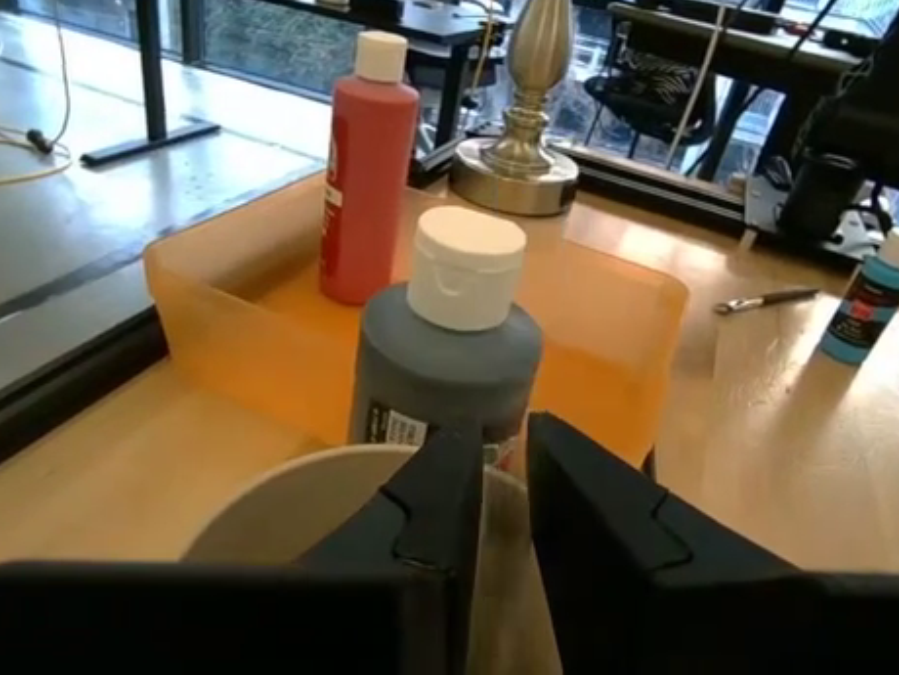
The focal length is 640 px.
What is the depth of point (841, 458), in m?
0.371
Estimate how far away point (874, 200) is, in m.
0.626
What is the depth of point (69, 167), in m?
2.515
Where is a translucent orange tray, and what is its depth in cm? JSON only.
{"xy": [260, 335], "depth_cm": 28.9}
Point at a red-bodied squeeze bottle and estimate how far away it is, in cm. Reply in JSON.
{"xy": [372, 98], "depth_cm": 34.7}
